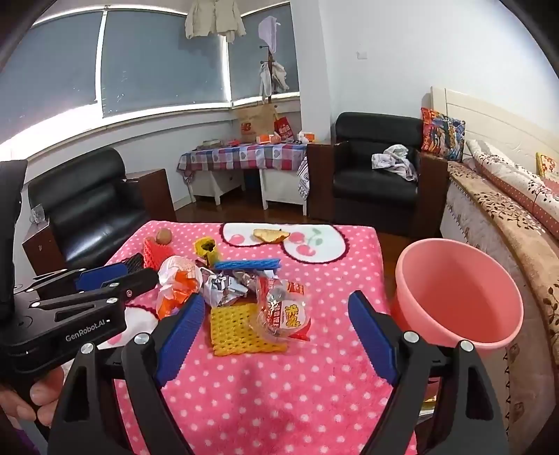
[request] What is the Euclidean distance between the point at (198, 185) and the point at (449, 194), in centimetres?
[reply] distance from the point at (198, 185) to the point at (449, 194) is roughly 207.2 centimetres
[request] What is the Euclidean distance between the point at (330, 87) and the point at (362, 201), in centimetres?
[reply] distance from the point at (330, 87) to the point at (362, 201) is roughly 113.4 centimetres
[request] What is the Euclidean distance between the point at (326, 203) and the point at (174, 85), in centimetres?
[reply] distance from the point at (326, 203) to the point at (174, 85) is roughly 180.4 centimetres
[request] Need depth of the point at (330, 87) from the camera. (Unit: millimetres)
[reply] The z-distance from the camera to the point at (330, 87) is 1522 millimetres.
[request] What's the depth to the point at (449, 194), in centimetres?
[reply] The point at (449, 194) has a depth from the camera of 92.6 centimetres.
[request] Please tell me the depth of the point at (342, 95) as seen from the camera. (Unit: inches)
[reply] From where the picture was taken, the point at (342, 95) is about 62.1 inches away.
